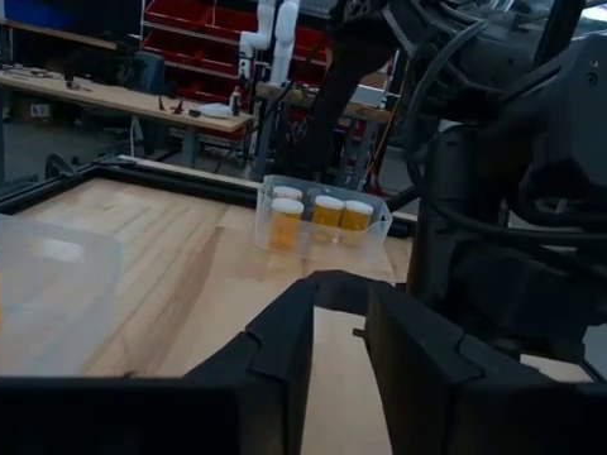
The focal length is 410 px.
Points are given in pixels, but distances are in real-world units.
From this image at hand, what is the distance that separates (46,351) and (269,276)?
0.26 meters

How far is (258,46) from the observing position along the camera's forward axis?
2.14 metres

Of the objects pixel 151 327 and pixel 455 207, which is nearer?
pixel 455 207

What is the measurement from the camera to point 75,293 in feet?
1.31

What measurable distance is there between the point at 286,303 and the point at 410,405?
0.03m

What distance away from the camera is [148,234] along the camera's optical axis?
1.867 ft

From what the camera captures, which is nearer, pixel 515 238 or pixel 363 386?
pixel 515 238

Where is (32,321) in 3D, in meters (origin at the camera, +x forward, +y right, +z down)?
(0.365, -0.242, 0.084)

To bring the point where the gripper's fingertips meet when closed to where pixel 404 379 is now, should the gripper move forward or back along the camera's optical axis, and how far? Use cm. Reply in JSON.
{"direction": "back", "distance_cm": 3.0}

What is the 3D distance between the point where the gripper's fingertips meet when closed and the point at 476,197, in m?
0.17

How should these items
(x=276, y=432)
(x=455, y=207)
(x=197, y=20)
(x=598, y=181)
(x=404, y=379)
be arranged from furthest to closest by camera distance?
(x=197, y=20)
(x=455, y=207)
(x=598, y=181)
(x=404, y=379)
(x=276, y=432)

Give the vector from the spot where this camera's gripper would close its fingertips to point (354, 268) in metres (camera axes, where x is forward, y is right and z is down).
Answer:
(0.496, 0.064, 0.041)

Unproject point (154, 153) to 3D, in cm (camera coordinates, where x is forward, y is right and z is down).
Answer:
(272.5, -98.3, -49.0)

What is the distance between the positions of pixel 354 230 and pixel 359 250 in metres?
0.03

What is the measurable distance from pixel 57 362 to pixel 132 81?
260.3 centimetres

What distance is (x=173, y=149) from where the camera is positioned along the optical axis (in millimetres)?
2814

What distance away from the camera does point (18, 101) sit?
3.46 m

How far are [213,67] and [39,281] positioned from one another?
3.11 m

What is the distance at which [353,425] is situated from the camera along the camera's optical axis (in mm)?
331

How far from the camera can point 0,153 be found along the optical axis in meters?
2.28

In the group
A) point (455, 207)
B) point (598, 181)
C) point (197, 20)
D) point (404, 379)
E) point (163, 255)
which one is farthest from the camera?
point (197, 20)

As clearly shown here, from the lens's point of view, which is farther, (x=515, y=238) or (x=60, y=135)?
(x=60, y=135)

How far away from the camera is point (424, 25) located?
309 millimetres

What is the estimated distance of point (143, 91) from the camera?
2.55 meters

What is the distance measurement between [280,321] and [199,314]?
1.208 ft

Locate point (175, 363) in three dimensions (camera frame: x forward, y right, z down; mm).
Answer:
(355, -111, 118)

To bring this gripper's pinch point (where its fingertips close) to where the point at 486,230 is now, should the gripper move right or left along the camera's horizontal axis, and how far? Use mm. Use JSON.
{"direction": "right", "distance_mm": 90}
